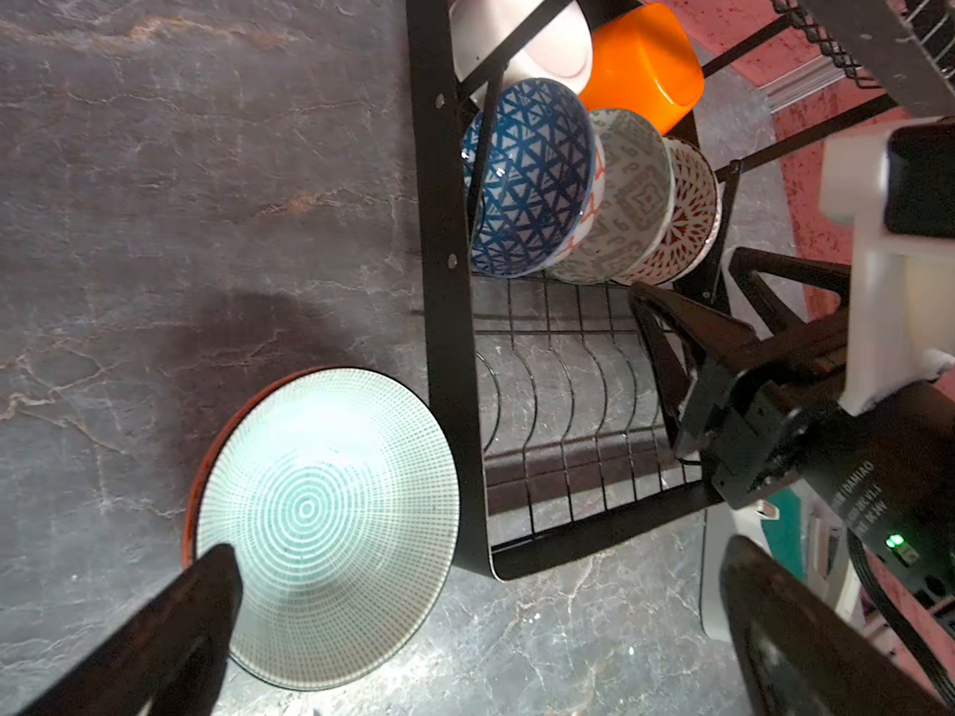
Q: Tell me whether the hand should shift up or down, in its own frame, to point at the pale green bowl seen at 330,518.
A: down
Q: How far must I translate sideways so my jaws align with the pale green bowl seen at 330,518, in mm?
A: left by 72mm
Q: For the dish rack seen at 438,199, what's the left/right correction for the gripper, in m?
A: left by 0.022m
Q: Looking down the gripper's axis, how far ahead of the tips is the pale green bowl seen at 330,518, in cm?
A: 10.7cm
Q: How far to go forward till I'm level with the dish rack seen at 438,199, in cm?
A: 22.0cm
